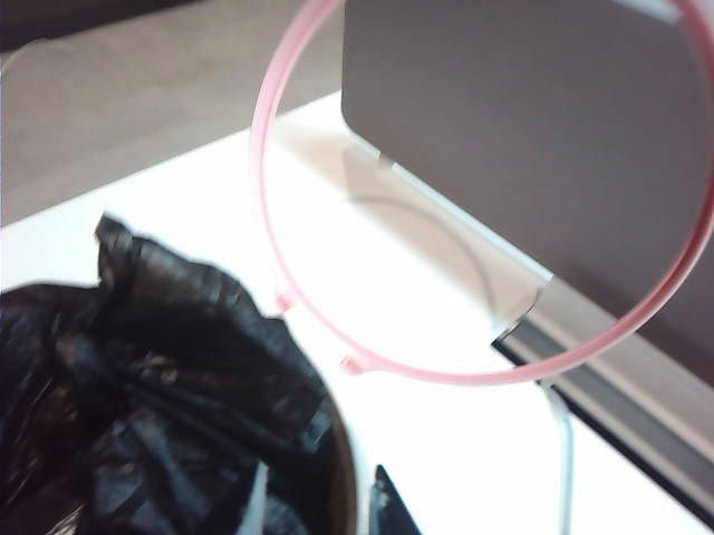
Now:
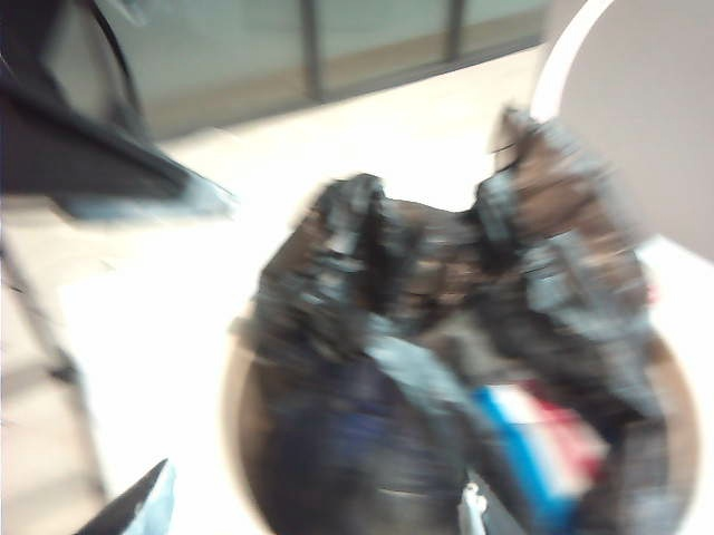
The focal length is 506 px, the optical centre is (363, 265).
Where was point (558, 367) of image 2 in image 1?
out of view
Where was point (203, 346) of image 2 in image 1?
out of view
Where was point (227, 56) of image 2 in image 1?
out of view
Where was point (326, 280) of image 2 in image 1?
out of view
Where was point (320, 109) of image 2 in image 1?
[176, 14]
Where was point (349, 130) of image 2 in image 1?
[211, 41]
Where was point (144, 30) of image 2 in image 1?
out of view
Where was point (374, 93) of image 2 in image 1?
out of view
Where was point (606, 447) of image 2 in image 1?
out of view
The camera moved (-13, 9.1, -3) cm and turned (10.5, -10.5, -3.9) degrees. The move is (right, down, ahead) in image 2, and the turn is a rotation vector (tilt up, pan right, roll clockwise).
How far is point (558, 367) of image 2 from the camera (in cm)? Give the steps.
In image 1: out of view, so can't triangulate
Depth ≈ 20.1 cm
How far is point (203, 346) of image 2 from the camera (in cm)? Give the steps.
In image 1: out of view, so can't triangulate
Depth ≈ 59.5 cm
